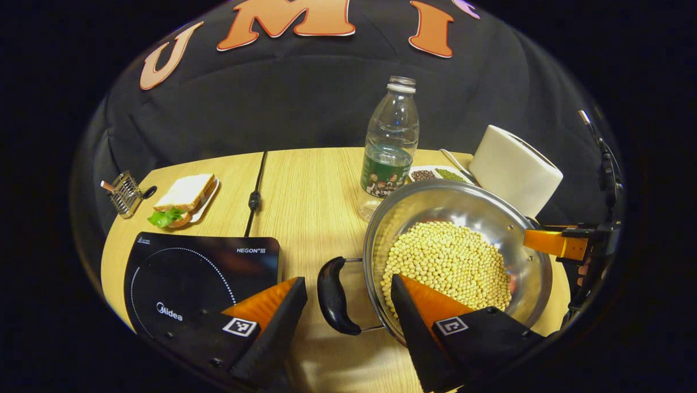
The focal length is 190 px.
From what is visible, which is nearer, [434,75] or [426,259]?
[426,259]

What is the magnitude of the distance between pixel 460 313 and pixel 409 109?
0.694 feet

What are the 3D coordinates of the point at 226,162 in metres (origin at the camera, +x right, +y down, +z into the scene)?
(-0.311, -0.101, 0.389)

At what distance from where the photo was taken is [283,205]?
29.0 cm

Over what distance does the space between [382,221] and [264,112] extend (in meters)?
0.415

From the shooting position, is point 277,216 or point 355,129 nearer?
point 277,216

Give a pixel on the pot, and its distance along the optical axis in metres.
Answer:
(459, 221), 0.254 metres

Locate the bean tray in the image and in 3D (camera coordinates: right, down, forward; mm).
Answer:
(436, 174), at (199, -57, 380)

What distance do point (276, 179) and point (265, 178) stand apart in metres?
0.026

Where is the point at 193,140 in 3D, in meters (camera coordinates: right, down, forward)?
(-0.462, -0.194, 0.377)

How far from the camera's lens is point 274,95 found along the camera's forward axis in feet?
1.165

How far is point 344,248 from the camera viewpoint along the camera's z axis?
0.781ft

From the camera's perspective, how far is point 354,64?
1.049ft

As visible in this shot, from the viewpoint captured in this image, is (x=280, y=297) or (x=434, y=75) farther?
(x=434, y=75)

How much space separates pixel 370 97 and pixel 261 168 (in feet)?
1.041

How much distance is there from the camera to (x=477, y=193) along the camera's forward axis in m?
0.232

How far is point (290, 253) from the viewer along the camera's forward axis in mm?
225

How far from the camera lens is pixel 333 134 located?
0.458m

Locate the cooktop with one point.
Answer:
(195, 273)

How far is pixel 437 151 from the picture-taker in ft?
1.631
